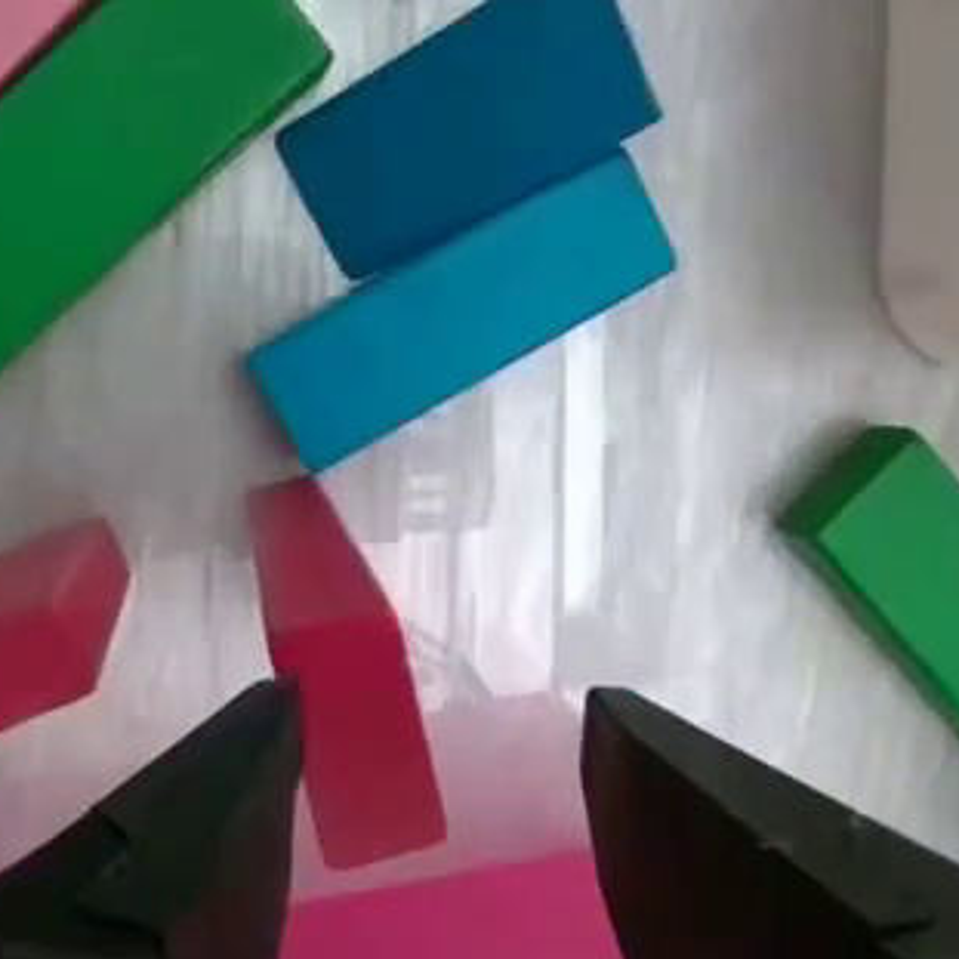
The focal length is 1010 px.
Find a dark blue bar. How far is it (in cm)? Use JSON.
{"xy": [457, 127], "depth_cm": 17.2}
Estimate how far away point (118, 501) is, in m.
0.193
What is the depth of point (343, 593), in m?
0.121
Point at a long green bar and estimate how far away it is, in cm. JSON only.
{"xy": [66, 186], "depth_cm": 16.4}
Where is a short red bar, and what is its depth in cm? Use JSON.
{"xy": [343, 707], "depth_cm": 11.2}
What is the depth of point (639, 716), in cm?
9.6
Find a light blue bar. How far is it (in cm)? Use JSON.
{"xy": [457, 309], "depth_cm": 17.5}
